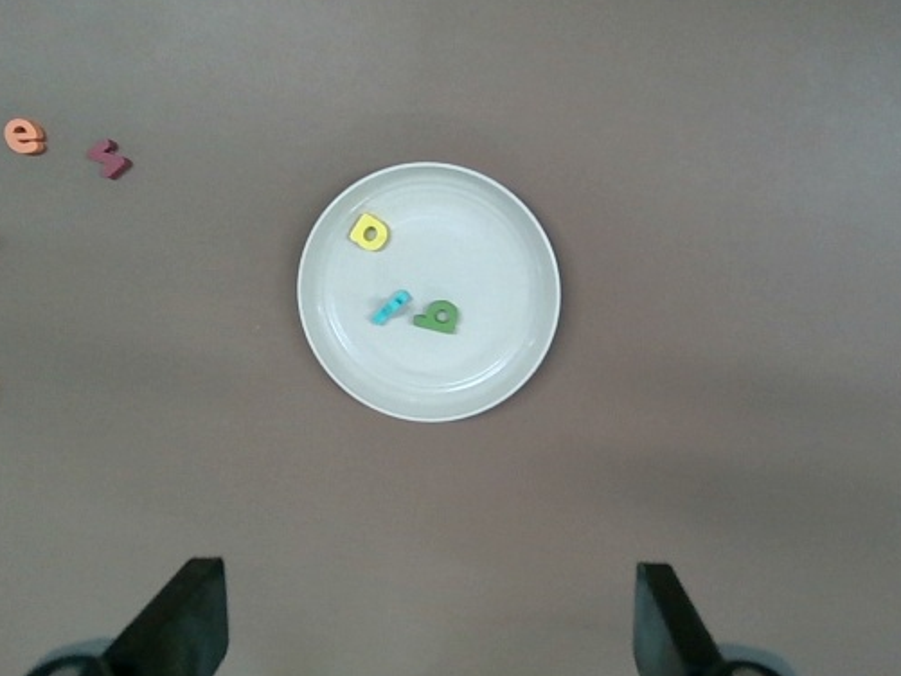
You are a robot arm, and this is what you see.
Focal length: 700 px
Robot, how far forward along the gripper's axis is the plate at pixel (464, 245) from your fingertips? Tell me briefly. Something like 0.383 meters.
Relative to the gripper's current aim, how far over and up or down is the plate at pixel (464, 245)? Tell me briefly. 0.001 meters right and 0.077 meters up, roughly.
